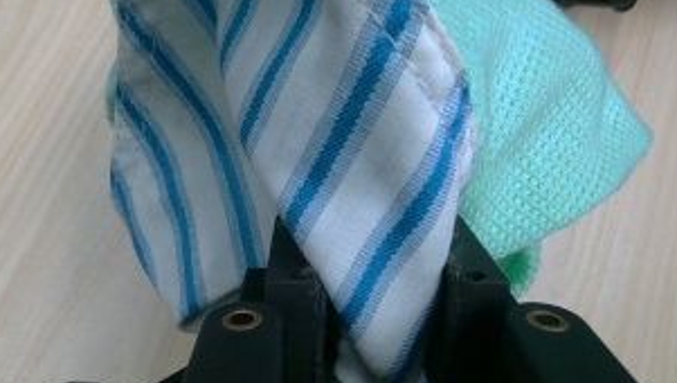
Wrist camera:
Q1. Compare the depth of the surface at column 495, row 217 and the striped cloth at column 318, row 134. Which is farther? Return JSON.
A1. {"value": "surface at column 495, row 217"}

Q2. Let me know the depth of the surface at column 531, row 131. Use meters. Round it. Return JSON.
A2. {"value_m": 0.10}

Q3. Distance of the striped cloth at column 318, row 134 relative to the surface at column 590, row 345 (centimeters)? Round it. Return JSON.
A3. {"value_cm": 5}

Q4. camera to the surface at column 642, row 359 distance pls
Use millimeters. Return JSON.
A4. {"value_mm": 221}

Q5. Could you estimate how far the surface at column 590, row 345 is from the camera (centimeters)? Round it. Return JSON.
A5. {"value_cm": 6}

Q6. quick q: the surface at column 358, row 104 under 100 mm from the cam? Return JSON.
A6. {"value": true}

